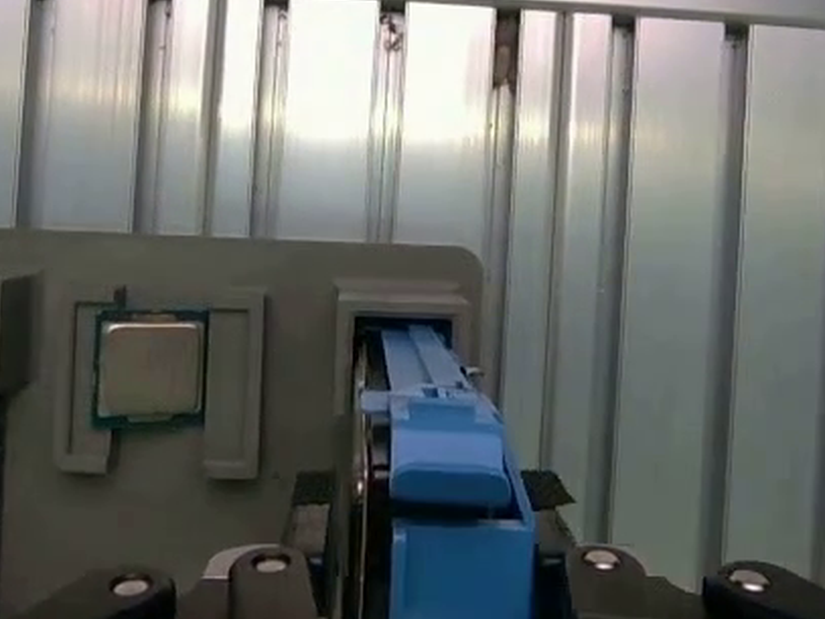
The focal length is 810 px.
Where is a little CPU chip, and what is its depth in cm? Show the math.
Position in the image: (148, 350)
Edge pixels: (149, 424), (152, 314)
Apparent span = √((152 - 149)² + (424 - 314)²) = 110 px
Actual span ≈ 3.5 cm
Distance from the camera = focal length · actual span / apparent span = 810 · 3.5 / 110 = 25.8 cm
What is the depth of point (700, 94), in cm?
28.0
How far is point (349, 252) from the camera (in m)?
0.267
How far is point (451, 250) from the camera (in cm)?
26.8
